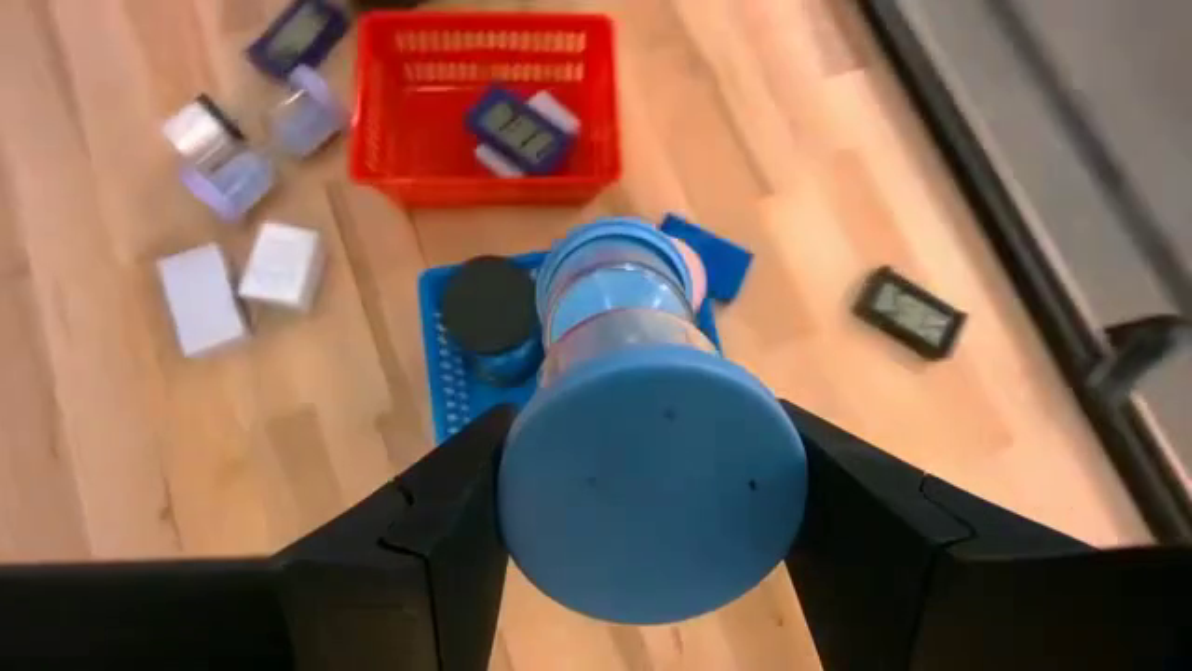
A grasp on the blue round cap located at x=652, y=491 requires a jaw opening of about 42 mm.
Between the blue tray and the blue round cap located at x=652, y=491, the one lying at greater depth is the blue tray.
